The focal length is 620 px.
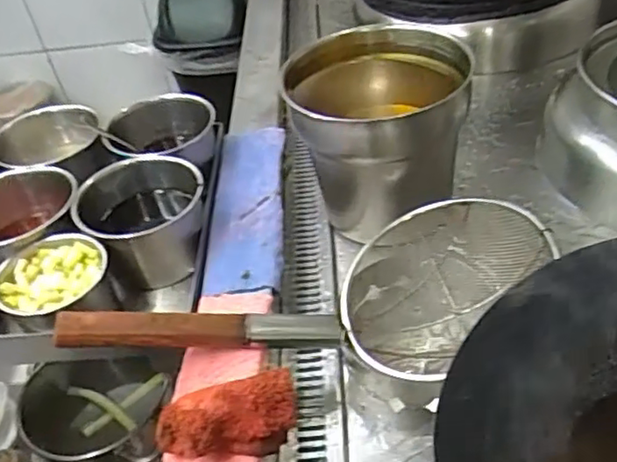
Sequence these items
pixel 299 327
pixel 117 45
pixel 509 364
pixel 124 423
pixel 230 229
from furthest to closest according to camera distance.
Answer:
pixel 117 45 > pixel 124 423 > pixel 230 229 > pixel 299 327 > pixel 509 364

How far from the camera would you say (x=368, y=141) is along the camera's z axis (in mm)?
720

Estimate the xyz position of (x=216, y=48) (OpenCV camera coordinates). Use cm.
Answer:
(-30.6, -61.2, 209.8)

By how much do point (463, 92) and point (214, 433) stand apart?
0.470m

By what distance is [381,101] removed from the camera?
3.139ft

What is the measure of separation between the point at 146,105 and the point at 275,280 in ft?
1.333

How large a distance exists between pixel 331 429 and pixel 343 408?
0.094ft

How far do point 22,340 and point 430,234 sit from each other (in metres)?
0.488

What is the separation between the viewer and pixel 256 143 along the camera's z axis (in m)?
0.976

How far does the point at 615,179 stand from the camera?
0.810 metres

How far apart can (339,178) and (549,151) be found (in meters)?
0.320

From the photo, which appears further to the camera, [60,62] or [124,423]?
[60,62]

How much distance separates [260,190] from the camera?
34.18 inches

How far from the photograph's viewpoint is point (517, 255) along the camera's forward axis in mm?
701

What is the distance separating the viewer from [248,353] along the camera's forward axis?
629 mm

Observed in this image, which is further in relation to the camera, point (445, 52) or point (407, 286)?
point (445, 52)

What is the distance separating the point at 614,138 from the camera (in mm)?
797

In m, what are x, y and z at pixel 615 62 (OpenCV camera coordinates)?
(0.462, -0.253, 0.923)

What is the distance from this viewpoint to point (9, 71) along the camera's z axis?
2397 millimetres

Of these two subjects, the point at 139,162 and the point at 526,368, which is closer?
the point at 526,368

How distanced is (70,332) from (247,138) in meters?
0.486

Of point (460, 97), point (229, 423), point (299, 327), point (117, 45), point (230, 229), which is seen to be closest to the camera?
point (229, 423)

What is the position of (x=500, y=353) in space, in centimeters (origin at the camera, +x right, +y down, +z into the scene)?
(13.9, 8.8, 44.2)
